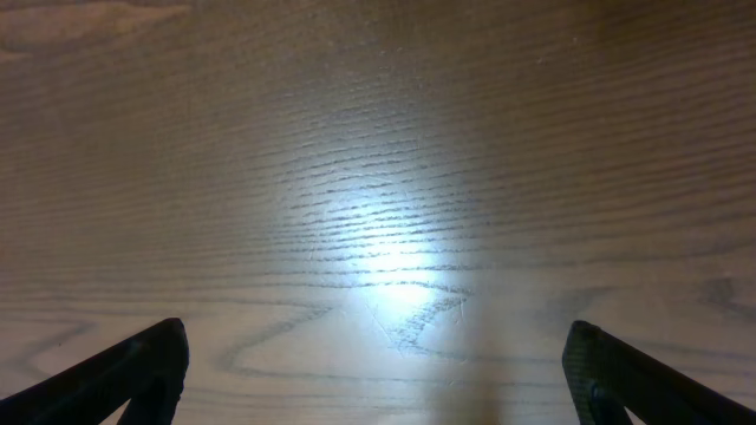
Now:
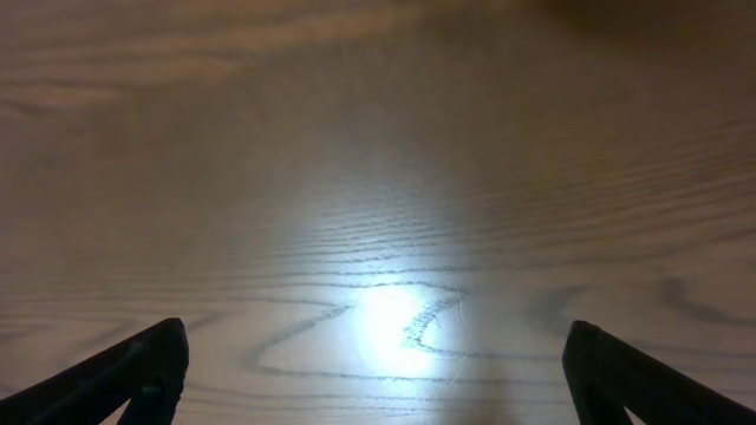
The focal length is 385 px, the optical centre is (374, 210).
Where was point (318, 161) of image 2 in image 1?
[281, 141]
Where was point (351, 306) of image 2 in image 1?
[335, 307]
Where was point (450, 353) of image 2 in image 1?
[450, 355]
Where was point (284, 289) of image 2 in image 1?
[255, 290]
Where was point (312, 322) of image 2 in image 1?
[291, 324]
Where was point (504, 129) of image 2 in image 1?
[524, 97]
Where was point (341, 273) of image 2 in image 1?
[321, 272]
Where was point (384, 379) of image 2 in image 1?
[376, 380]
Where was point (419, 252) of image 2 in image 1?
[413, 249]
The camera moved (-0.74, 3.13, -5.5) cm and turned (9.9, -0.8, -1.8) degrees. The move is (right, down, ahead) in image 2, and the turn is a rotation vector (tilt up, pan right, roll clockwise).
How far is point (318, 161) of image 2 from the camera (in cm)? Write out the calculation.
Same point in image 1: (281, 141)
Lens distortion: small
Without the rotation = (281, 141) rotated by (-9.9, 0.8, 1.8) degrees = (289, 206)
Disparity in y = 206 − 161 = 45 px
Pixels from centre = 206 − 210 = -4 px
Depth = (focal length × move down − pixels from centre × move ahead) ÷ disparity = (385 × 3.13 − (-4) × (-5.5)) ÷ 45 = (1205.05 − 22) ÷ 45 = 1183.05 ÷ 45 = 26.3 cm
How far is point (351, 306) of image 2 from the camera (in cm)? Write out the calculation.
Same point in image 1: (335, 307)
Lens distortion: small
Without the rotation = (335, 307) rotated by (-9.9, 0.8, 1.8) degrees = (334, 380)
Disparity in y = 380 − 306 = 74 px
Pixels from centre = 380 − 210 = 170 px
Depth = (focal length × move down − pixels from centre × move ahead) ÷ disparity = (385 × 3.13 − 170 × (-5.5)) ÷ 74 = (1205.05 − (-935)) ÷ 74 = 2140.05 ÷ 74 = 28.9 cm
